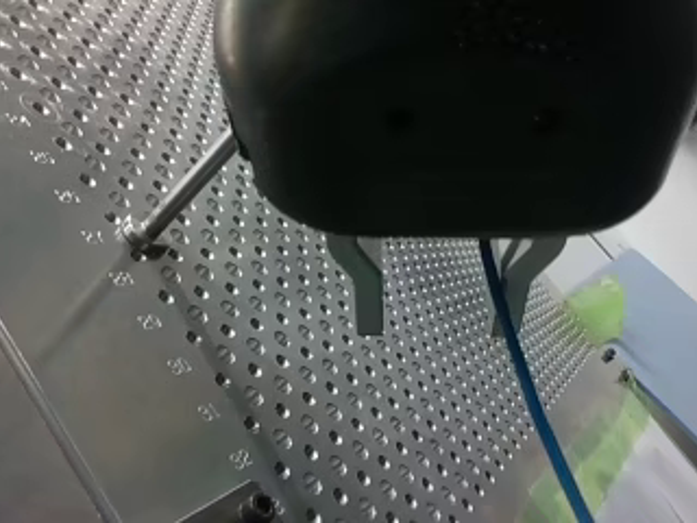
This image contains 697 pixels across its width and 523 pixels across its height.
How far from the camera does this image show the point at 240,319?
0.930 feet

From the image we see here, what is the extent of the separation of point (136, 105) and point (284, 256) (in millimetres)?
106

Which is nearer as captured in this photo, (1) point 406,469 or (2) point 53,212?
(2) point 53,212

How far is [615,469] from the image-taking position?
19.84 inches

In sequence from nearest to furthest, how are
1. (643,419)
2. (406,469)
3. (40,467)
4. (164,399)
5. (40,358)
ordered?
(40,467) → (40,358) → (164,399) → (406,469) → (643,419)

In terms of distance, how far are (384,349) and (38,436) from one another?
0.681 ft

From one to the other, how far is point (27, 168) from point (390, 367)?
0.635 ft

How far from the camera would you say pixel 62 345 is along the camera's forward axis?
0.683 feet

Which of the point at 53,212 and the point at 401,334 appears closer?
the point at 53,212

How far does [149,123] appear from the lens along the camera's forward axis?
0.343 meters

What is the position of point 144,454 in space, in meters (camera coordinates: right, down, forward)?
(-0.061, 0.058, 0.202)

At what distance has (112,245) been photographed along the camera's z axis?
0.258 m

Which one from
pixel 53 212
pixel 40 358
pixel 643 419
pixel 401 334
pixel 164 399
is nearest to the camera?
pixel 40 358

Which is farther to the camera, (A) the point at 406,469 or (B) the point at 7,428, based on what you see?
(A) the point at 406,469

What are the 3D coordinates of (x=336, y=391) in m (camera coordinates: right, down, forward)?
(-0.005, 0.059, 0.298)

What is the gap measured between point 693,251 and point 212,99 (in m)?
1.145

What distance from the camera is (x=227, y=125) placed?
41.1 cm

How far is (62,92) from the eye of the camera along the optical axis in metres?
0.306

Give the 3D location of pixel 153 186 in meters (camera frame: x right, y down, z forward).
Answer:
(-0.088, -0.034, 0.307)

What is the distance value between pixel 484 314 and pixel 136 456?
0.374 m

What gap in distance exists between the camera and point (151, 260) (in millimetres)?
268

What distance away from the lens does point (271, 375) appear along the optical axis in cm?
27.1
